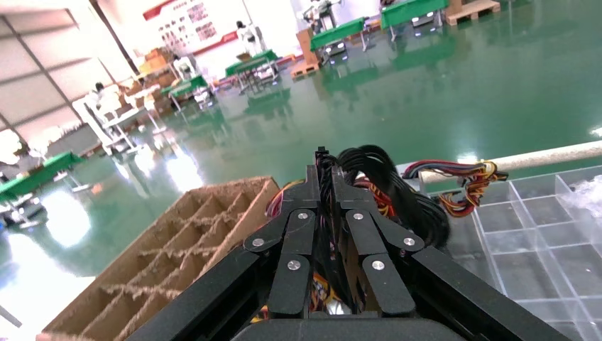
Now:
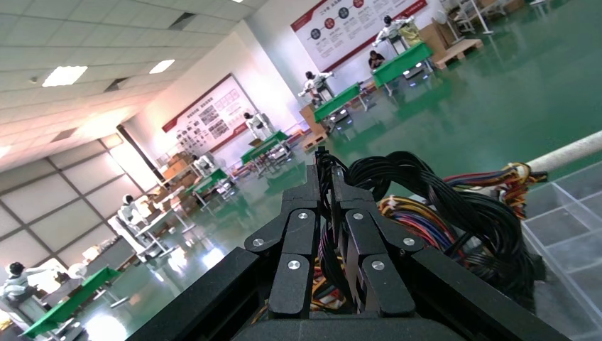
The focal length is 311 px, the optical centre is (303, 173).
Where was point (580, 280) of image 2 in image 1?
[499, 261]
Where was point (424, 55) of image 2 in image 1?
[438, 5]
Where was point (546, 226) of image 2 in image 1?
[492, 215]
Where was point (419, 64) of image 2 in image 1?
[430, 13]
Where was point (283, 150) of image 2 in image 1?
[270, 72]
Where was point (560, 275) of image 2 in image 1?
[487, 255]
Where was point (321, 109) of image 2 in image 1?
[319, 37]
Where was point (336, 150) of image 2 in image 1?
[324, 85]
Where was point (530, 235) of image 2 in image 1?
[477, 220]
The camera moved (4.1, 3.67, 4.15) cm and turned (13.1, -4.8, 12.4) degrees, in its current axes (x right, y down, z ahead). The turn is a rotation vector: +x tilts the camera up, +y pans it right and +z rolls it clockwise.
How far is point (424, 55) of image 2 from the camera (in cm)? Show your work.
In image 1: (438, 5)
Lens distortion: small
With the camera's turn undone = (438, 5) rotated by (-13.1, 4.8, -12.4) degrees = (425, 59)
Shift in y = 59 - 55 = 4 px, too small to triangulate
Depth by eye ≈ 670.8 cm
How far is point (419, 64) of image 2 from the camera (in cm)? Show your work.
In image 1: (430, 13)
Lens distortion: small
With the camera's turn undone = (430, 13) rotated by (-13.1, 4.8, -12.4) degrees = (420, 67)
Shift in y = 67 - 64 = 3 px, too small to triangulate
Depth by eye ≈ 699.6 cm
